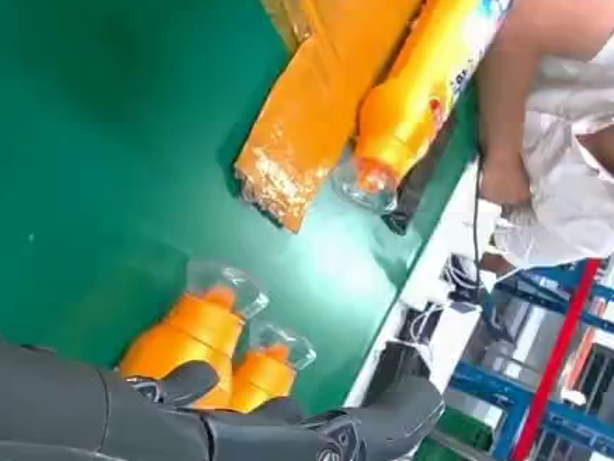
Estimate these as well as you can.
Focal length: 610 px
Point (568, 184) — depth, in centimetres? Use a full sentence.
From where the picture was taken, point (568, 184) is about 75.9 centimetres away.

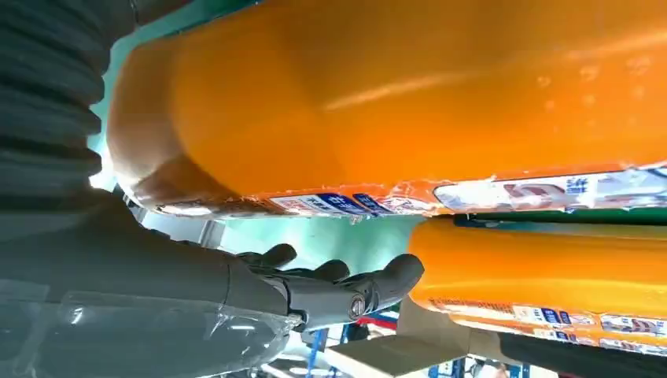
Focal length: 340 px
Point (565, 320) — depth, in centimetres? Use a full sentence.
From where the picture was taken, point (565, 320) is about 22.0 centimetres away.

